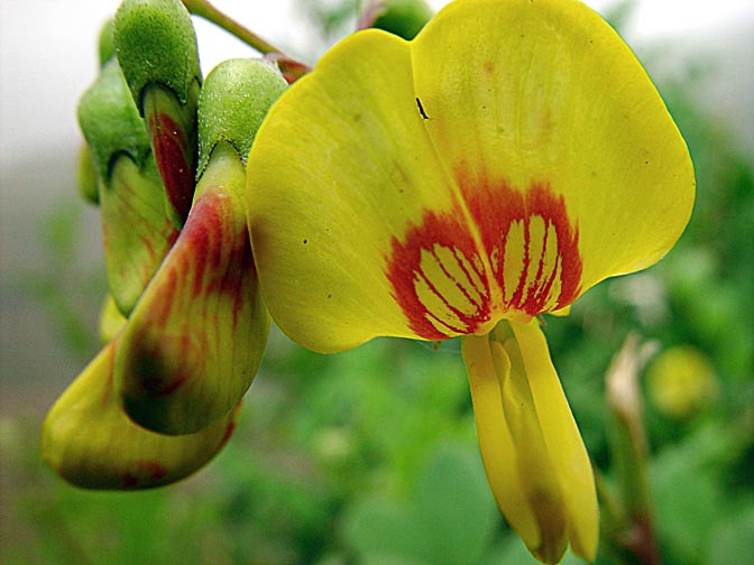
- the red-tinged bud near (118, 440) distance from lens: 0.06 meters.
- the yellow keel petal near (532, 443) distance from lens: 0.06 meters.
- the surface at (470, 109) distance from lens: 0.05 meters.
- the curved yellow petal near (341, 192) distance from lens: 0.05 meters.
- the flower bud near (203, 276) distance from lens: 0.05 meters.
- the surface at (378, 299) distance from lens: 0.05 meters.
